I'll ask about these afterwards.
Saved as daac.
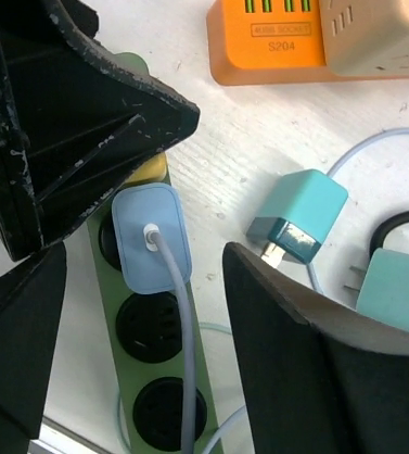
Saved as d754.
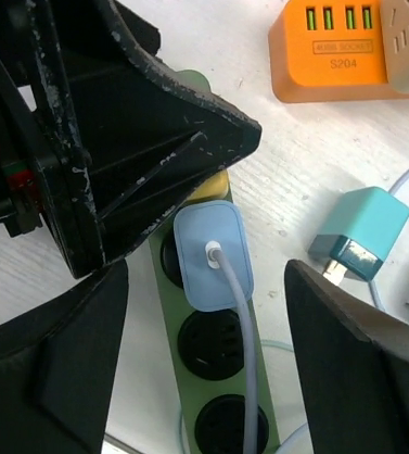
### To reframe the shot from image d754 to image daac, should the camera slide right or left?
right

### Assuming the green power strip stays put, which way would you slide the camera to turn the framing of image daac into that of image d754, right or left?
left

